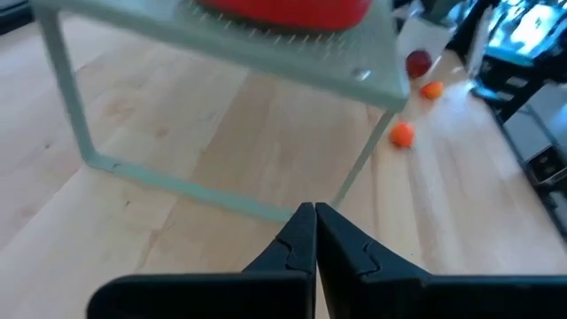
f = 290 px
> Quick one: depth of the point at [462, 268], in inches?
10.8 inches
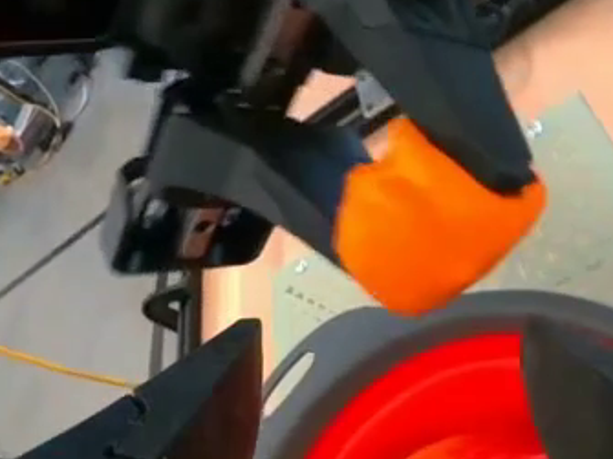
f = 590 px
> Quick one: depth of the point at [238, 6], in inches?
5.9 inches
